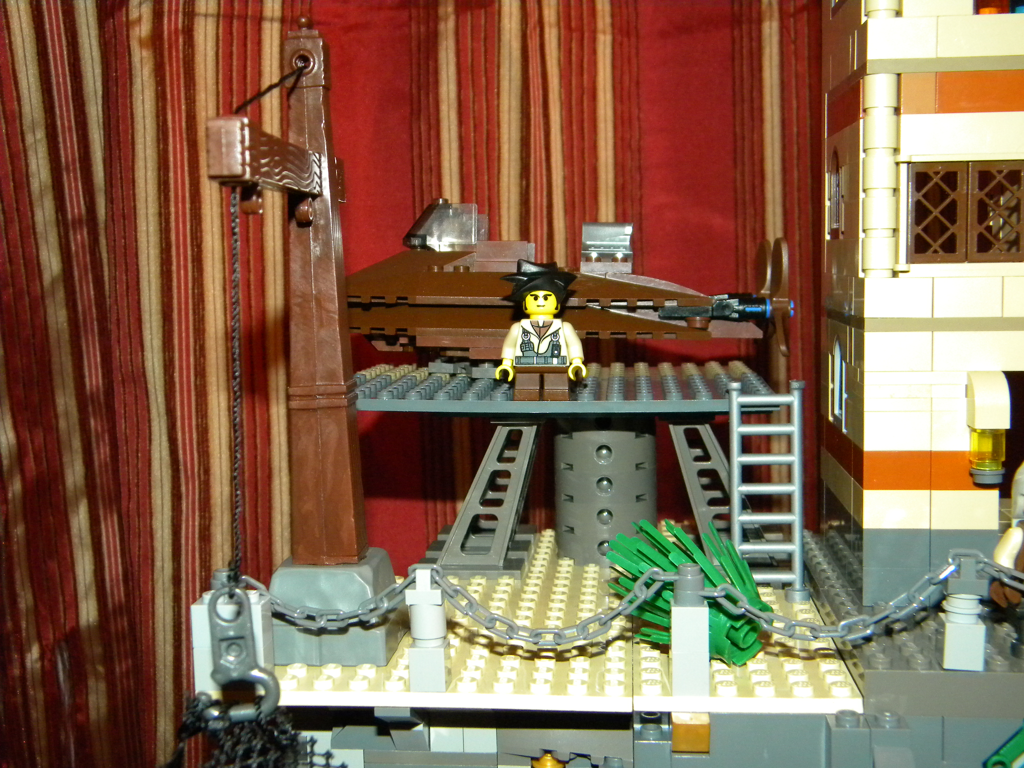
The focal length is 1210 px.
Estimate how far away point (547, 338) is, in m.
0.34
